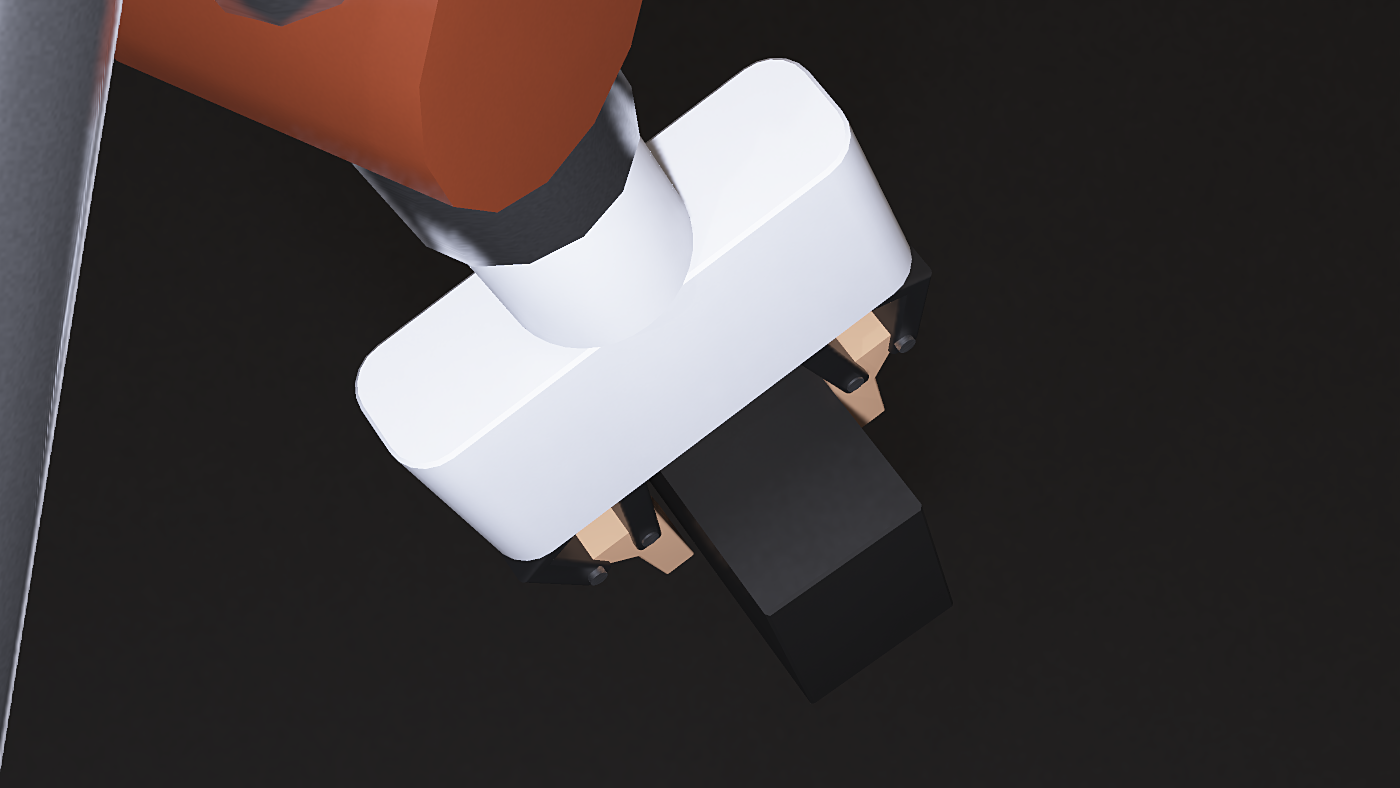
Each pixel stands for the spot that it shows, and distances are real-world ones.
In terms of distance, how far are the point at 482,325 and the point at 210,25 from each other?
0.455 feet

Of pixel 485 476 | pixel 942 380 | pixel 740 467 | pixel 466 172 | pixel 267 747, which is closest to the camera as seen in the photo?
pixel 466 172

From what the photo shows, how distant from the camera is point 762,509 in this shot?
600mm

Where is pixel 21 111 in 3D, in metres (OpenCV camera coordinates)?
(-0.081, -0.034, 0.311)

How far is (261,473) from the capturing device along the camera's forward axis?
3.757 feet

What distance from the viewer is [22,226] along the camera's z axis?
1.044 ft

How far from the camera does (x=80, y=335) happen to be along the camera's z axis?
1.218m

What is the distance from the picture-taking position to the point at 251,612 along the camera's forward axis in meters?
1.062

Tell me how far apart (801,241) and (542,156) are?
121 millimetres

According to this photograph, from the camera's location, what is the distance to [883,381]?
1.284 metres

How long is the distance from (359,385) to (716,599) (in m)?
0.597

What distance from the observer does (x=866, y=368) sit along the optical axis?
60.9 centimetres

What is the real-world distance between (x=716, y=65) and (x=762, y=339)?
1.030m

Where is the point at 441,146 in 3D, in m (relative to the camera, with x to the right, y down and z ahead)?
(-0.039, -0.037, 0.390)

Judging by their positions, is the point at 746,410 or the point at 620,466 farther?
the point at 746,410

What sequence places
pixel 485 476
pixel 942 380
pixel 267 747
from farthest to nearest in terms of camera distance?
pixel 942 380 → pixel 267 747 → pixel 485 476

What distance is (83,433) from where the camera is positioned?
115.2cm

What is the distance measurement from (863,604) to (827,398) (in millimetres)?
50

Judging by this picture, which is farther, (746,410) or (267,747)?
(267,747)

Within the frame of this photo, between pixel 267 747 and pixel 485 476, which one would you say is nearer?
pixel 485 476

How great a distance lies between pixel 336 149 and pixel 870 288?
7.25 inches

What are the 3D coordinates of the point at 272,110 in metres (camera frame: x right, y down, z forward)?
(-0.067, -0.044, 0.405)

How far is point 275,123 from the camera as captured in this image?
1.347ft
